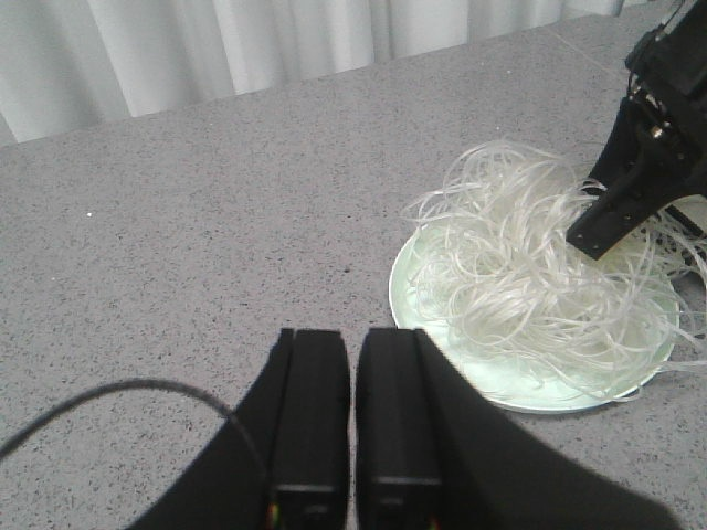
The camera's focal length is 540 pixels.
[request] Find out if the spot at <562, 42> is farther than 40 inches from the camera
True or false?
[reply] False
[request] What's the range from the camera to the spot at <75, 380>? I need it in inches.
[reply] About 14.8 inches.
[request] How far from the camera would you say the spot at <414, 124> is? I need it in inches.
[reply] Its depth is about 22.5 inches.
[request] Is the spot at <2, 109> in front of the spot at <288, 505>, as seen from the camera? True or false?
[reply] False
